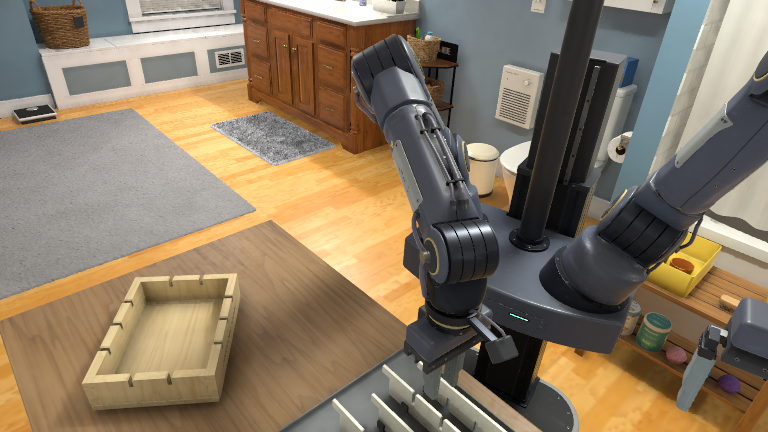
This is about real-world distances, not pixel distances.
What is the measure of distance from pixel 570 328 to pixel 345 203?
2.080m

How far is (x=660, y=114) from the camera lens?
1712 millimetres

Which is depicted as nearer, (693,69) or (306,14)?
(693,69)

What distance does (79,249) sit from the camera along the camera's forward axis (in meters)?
2.377

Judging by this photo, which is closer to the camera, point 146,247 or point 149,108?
point 146,247

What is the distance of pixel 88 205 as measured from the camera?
8.955ft

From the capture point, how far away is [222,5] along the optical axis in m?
4.918

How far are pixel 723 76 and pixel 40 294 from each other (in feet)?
9.089

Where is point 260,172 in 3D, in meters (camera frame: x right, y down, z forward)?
(-0.809, -0.285, 3.182)

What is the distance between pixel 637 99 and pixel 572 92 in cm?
187.1

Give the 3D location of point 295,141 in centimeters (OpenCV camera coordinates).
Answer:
(-65.8, -55.4, 361.3)

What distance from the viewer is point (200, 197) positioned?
2856mm

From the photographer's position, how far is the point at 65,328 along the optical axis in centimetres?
88.9

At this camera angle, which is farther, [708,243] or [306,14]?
[306,14]

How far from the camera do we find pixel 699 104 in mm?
1699

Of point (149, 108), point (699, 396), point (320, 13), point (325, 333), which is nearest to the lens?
point (325, 333)

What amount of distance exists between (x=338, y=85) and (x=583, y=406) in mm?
2478

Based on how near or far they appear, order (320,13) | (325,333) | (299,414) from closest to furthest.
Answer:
(299,414) → (325,333) → (320,13)

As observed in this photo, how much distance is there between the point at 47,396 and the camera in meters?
0.765

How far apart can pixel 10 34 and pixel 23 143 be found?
0.925m

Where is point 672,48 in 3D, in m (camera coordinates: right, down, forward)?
(0.961, -0.558, 1.619)

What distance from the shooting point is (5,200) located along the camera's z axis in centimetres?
274.0

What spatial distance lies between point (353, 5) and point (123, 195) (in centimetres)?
204.6
